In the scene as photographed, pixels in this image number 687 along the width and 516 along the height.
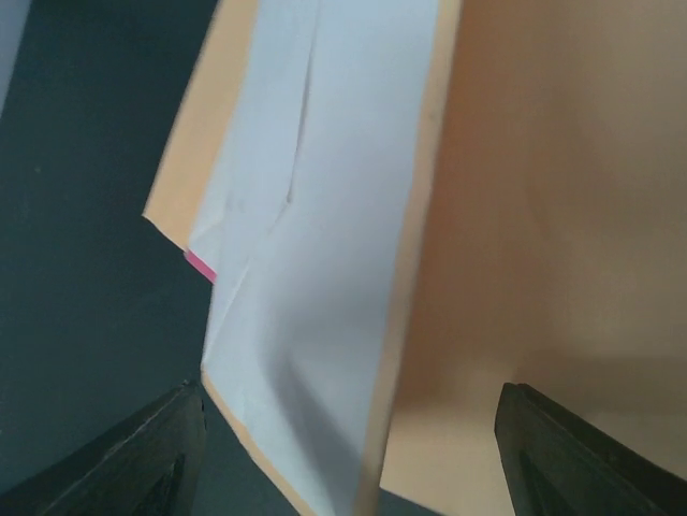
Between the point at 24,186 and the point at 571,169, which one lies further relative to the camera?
the point at 24,186

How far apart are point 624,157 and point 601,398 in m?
0.056

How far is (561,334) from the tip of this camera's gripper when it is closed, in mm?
53

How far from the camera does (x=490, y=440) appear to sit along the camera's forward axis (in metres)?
0.103

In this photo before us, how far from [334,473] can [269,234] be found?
0.068 m

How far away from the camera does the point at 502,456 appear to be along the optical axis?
91mm

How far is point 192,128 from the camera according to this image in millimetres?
194

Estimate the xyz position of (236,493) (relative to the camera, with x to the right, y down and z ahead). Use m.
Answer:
(-0.042, 0.095, 0.169)

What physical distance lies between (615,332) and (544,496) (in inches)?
1.57

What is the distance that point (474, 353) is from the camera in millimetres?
109

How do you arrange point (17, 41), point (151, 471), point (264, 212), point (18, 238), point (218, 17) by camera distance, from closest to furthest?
point (151, 471), point (264, 212), point (218, 17), point (18, 238), point (17, 41)

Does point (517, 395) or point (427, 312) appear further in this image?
point (427, 312)

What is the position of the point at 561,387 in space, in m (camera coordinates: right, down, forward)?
(0.053, 0.030, 0.098)

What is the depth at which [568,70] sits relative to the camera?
0.108m

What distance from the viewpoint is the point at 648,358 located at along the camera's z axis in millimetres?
90

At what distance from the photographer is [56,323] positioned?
0.306 metres

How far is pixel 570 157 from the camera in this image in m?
0.105

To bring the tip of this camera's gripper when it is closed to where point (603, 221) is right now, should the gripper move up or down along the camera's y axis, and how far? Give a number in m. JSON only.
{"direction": "up", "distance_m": 0.042}

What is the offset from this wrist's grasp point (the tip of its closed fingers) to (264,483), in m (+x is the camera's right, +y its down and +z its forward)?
(-0.032, 0.053, 0.065)

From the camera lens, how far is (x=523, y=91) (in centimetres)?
11.4

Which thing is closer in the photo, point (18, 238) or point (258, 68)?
point (258, 68)

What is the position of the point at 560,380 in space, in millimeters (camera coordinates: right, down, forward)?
(52, 29, 99)

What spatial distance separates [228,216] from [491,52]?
0.102 meters

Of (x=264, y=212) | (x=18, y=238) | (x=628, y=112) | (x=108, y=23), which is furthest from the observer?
(x=18, y=238)

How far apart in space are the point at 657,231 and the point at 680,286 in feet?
0.041

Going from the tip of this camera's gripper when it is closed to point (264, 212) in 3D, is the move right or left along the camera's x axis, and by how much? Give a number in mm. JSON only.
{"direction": "left", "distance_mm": 26}

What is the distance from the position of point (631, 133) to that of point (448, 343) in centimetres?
6.7
